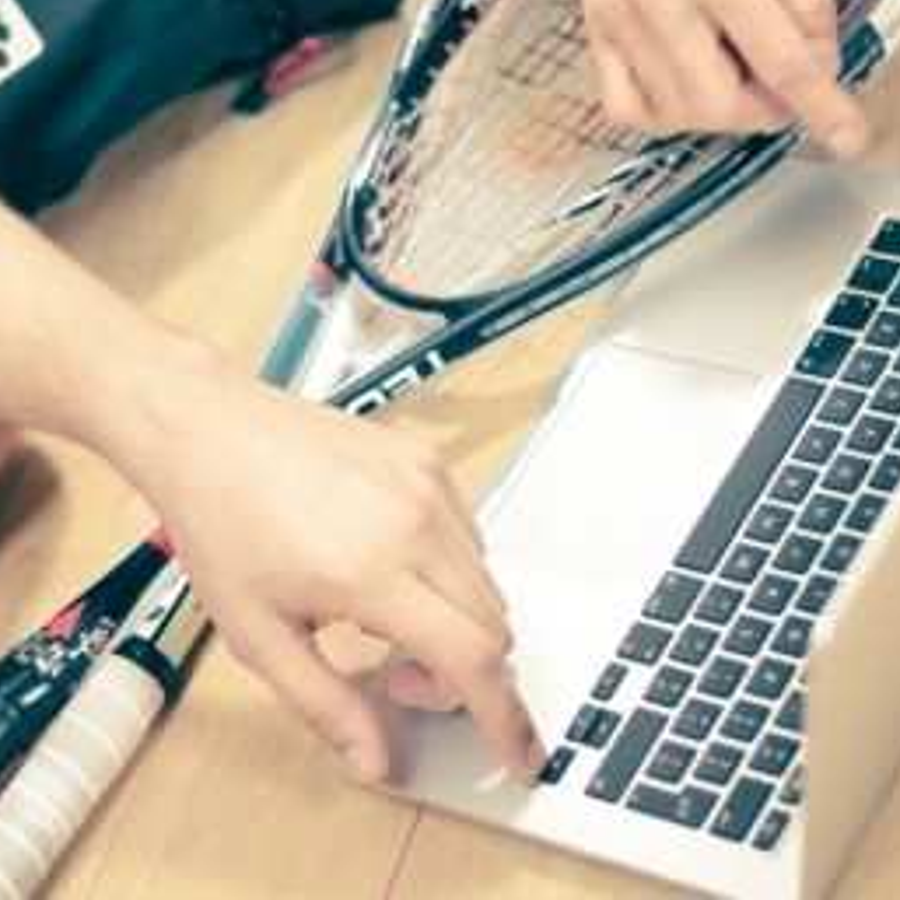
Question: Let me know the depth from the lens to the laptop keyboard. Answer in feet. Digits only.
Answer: 4.7

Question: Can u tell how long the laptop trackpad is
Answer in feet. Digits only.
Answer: 0.4

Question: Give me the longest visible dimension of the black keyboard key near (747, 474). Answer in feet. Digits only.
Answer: 0.3

